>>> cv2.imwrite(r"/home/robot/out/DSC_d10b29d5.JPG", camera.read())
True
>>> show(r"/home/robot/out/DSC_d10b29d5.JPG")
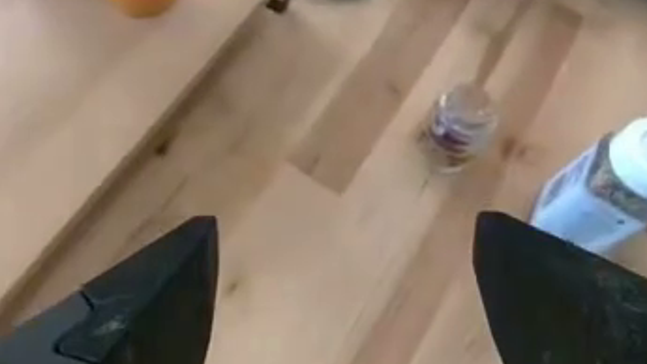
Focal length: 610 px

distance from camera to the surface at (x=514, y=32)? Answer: About 0.492m.
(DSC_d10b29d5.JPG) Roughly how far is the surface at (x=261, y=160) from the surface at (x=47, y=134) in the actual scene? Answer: About 0.134m apart.
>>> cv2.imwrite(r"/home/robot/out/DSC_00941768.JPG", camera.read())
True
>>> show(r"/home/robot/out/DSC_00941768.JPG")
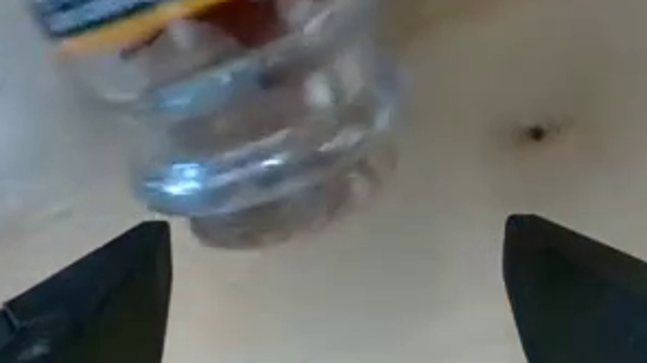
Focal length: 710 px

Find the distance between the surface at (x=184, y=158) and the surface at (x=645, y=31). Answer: 0.069m
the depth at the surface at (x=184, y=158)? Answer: It's roughly 0.091m from the lens.
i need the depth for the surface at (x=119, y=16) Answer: 0.082m from the camera.
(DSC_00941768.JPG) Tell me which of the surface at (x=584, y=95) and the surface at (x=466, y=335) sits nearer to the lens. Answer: The surface at (x=584, y=95), I think.
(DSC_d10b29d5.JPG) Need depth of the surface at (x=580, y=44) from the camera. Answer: Roughly 0.501m.
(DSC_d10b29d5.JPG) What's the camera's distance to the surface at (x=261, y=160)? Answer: 0.403m, roughly.
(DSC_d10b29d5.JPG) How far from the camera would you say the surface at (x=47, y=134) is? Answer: 0.337m, roughly.
